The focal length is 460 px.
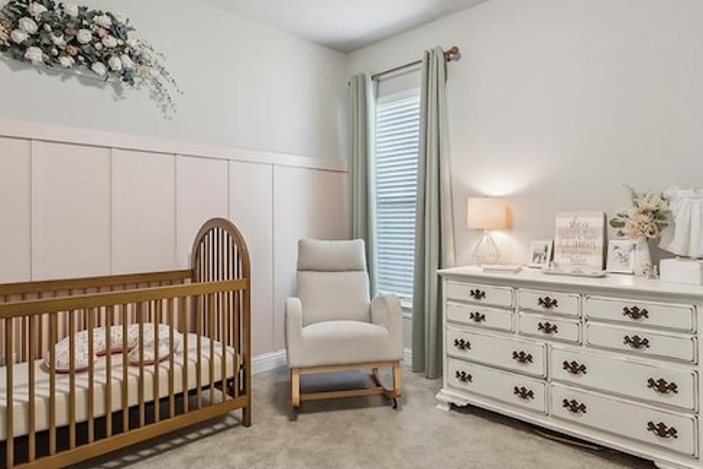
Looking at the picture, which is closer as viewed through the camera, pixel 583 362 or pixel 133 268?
pixel 583 362

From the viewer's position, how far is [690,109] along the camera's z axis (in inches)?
89.5

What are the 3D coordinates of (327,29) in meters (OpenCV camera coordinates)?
(-0.18, -1.62, 3.67)

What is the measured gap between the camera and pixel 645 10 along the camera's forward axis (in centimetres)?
242

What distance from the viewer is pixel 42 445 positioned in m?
2.34

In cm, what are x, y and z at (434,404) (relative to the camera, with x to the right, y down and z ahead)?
(53, 106, 285)

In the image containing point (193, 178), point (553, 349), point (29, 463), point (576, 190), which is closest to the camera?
point (29, 463)

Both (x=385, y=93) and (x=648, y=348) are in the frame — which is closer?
(x=648, y=348)

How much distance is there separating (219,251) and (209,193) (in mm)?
576

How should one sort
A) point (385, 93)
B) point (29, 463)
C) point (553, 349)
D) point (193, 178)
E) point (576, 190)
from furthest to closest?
point (385, 93) → point (193, 178) → point (576, 190) → point (553, 349) → point (29, 463)

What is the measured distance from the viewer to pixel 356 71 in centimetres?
410

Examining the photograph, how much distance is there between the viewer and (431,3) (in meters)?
3.18

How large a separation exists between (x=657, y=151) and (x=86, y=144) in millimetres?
3218

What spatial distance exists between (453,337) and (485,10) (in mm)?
2240

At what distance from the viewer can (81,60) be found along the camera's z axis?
9.00 feet

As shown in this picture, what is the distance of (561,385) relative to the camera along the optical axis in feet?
7.41

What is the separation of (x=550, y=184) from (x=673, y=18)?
1.07 meters

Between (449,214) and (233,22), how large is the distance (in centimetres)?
212

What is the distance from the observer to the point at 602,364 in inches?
83.2

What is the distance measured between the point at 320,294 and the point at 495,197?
4.56 feet

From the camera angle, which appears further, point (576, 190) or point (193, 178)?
point (193, 178)

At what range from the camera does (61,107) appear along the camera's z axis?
2731 millimetres

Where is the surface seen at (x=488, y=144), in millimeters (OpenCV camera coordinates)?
(964, -633, 3172)
